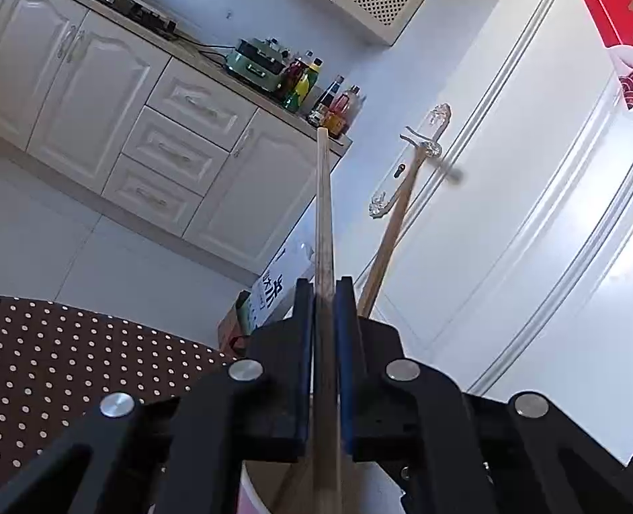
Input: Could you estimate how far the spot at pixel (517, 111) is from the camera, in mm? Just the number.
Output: 569
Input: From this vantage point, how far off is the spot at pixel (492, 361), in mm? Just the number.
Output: 486
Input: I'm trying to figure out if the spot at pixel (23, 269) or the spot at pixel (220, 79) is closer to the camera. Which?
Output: spot at pixel (23, 269)
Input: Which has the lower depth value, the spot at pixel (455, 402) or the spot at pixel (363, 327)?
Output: spot at pixel (455, 402)
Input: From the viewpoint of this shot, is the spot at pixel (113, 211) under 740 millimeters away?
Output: no
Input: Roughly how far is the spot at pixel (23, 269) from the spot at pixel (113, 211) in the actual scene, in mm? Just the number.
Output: 598
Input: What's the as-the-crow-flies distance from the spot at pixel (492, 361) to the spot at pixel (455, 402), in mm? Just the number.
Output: 477
